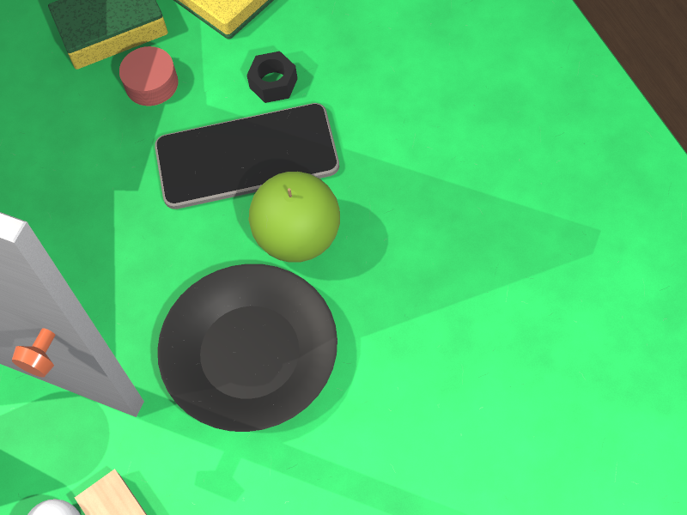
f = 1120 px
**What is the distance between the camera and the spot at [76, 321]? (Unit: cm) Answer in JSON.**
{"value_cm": 71}

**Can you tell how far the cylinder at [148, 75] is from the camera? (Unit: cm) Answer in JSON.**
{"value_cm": 100}

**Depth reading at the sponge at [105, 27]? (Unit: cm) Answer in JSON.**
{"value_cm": 101}

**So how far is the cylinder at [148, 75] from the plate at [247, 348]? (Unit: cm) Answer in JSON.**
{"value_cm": 27}

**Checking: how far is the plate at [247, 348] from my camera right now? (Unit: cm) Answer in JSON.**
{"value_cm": 89}

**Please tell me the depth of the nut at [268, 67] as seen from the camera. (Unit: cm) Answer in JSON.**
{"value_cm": 101}

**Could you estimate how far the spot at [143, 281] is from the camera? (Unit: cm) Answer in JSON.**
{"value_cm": 93}

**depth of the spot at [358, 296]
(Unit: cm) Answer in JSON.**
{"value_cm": 91}

